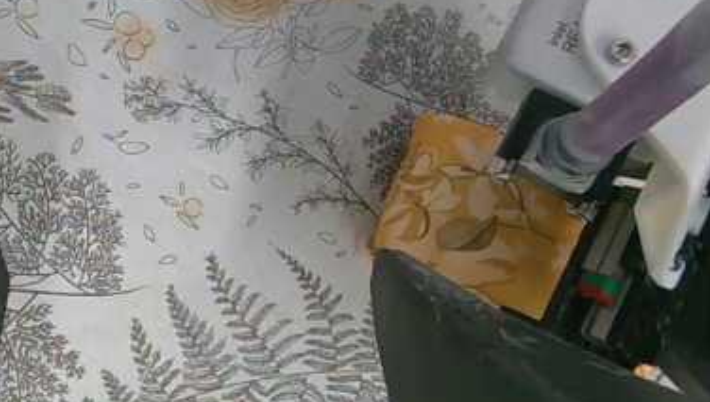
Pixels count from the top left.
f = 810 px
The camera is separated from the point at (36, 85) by 10.5 inches.
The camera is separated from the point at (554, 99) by 7.0 inches.
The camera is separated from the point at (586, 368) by 3.8 inches.
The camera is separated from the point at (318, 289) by 13.0 inches.
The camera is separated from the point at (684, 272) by 8.7 inches.
